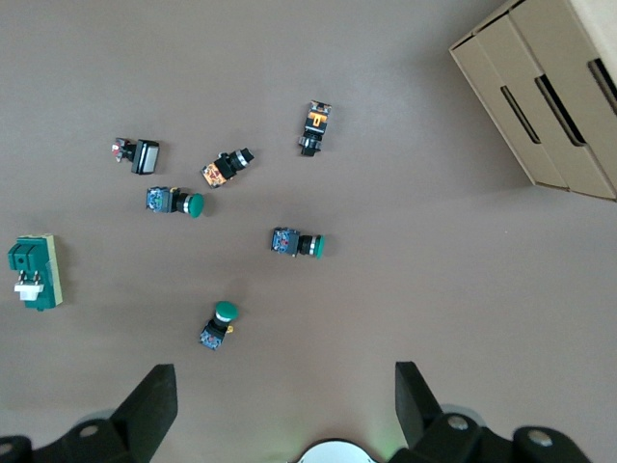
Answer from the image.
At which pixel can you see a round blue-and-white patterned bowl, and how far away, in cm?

not in this picture

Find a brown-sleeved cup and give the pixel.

no brown-sleeved cup in this image

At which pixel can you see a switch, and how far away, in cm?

column 34, row 272, 58.0 cm

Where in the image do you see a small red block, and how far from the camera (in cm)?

no small red block in view

